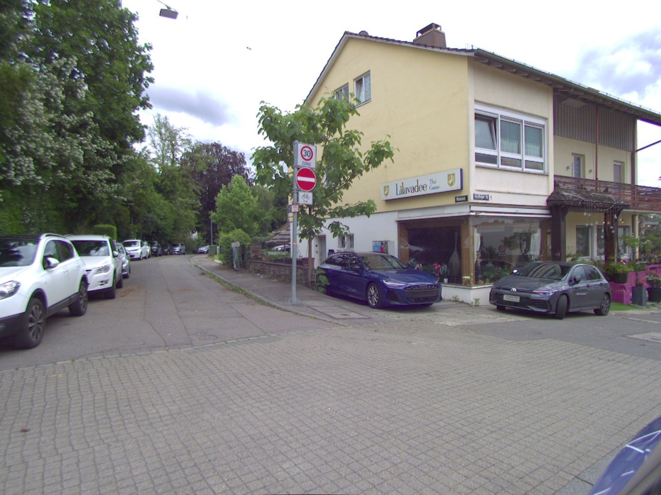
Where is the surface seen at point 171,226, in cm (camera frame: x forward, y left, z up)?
(4979, 1970, 255)

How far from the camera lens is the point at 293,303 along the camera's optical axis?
32.6ft

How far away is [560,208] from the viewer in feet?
47.5

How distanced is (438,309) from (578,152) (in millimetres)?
12724

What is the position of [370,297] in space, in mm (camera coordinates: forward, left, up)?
(10987, -1052, -1282)

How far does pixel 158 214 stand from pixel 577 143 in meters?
38.1

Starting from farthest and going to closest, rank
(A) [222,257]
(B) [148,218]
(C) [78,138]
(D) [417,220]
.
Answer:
(B) [148,218], (A) [222,257], (D) [417,220], (C) [78,138]

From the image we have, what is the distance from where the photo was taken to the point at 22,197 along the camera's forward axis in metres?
10.5

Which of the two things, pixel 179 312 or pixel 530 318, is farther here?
pixel 530 318

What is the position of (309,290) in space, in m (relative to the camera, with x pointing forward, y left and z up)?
(12.17, 0.64, -1.23)

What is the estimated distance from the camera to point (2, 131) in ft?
28.7

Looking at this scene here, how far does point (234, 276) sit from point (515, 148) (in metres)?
11.3

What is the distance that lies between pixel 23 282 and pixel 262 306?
5.12m

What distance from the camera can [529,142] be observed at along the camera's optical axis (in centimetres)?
1424

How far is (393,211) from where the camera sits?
15.0m

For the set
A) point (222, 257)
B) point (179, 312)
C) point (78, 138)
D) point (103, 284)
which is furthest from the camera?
point (222, 257)

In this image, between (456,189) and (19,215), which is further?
(456,189)

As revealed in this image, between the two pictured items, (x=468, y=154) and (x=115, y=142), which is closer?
(x=468, y=154)

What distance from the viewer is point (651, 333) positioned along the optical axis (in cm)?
894

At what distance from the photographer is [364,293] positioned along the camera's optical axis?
36.9 ft

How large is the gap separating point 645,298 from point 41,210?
21134mm

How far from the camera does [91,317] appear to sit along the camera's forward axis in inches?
305

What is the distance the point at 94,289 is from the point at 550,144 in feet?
48.7
